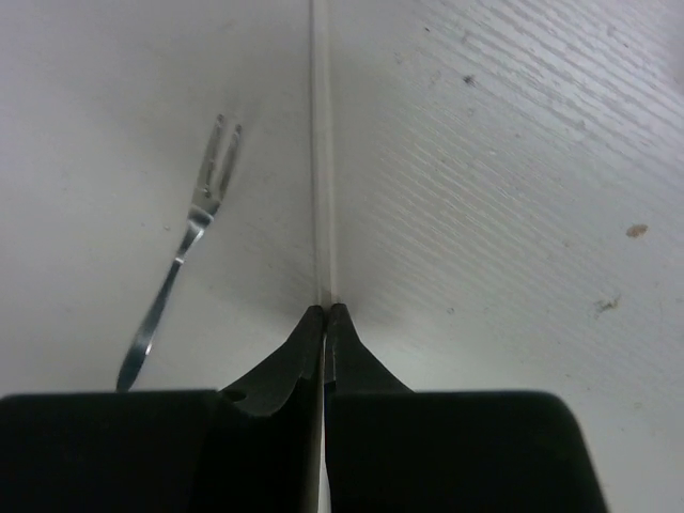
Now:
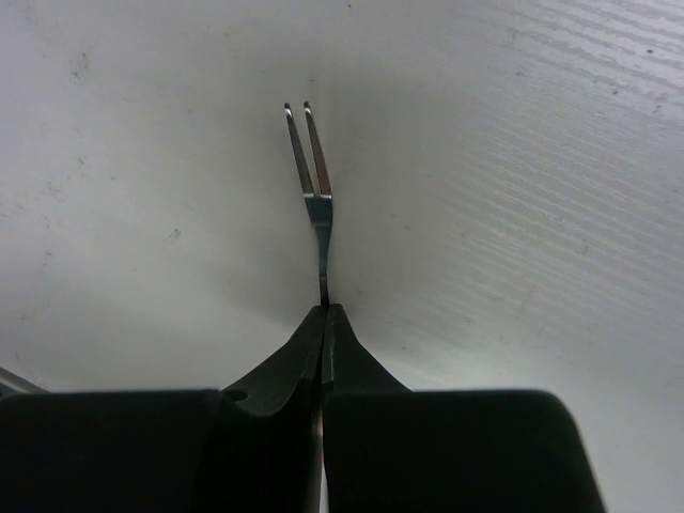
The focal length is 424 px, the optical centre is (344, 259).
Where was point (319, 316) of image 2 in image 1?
on the gripper
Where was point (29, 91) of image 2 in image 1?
out of view
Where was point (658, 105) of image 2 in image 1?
[432, 80]
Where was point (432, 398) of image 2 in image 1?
on the gripper
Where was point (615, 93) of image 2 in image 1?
[398, 62]
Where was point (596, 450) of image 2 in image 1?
hidden
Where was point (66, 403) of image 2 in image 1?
on the gripper
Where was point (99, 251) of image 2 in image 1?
out of view
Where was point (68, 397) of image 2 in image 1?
on the gripper
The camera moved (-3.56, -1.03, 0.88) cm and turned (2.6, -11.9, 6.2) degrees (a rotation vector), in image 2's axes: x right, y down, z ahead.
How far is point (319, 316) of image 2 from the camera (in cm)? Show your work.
Same point in image 1: it moves with the camera, so can't triangulate
Depth ≈ 12.9 cm
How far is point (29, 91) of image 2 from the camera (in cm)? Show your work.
Same point in image 1: out of view, so can't triangulate
Depth ≈ 14.9 cm
